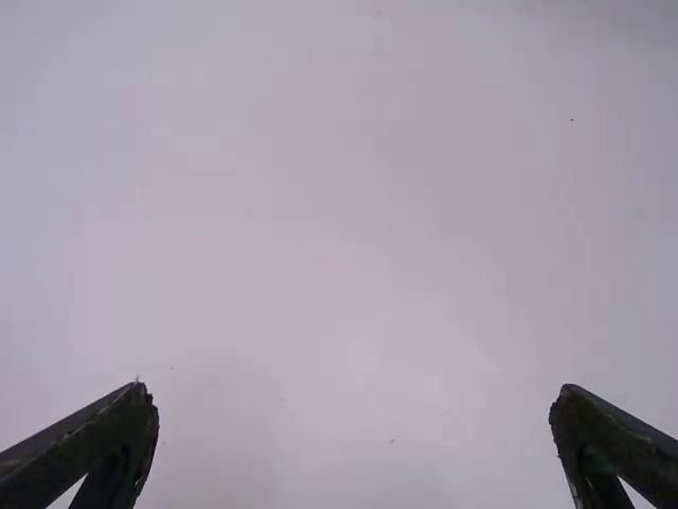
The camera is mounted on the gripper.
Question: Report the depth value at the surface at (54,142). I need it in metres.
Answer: Depth: 0.277 m.

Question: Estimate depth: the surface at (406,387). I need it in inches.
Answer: Its depth is about 7.8 in.

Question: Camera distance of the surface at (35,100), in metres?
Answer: 0.297 m from the camera.

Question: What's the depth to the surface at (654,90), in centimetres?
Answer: Depth: 28.8 cm.

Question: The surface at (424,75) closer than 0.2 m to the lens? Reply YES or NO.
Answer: NO

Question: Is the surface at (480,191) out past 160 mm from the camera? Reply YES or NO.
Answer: YES

